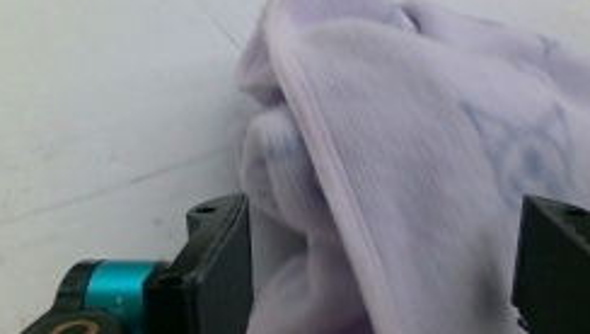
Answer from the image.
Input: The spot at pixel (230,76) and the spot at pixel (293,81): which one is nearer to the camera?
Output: the spot at pixel (293,81)
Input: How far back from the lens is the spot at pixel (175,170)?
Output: 18.5 cm
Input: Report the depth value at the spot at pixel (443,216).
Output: 11.0 cm
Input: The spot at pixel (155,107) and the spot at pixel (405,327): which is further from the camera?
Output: the spot at pixel (155,107)
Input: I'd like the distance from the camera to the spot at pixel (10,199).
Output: 16.2 cm
